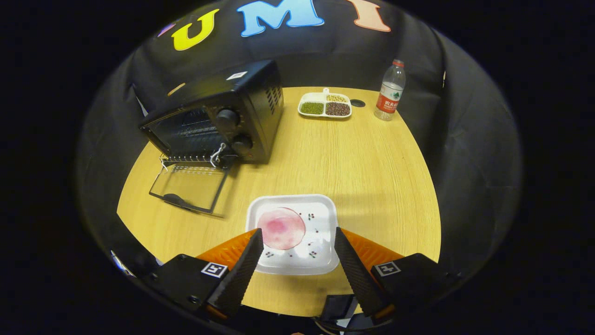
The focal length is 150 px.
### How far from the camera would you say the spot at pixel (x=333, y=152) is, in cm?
Approximately 31.4 centimeters

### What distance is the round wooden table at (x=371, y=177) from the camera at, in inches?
Approximately 10.6 inches

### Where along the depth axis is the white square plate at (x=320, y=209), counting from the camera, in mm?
Approximately 242 millimeters

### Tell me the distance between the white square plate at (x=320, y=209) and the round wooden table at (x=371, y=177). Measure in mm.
Approximately 122 millimeters

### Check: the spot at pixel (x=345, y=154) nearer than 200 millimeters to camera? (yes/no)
No

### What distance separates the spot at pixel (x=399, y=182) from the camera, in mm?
Approximately 258 millimeters

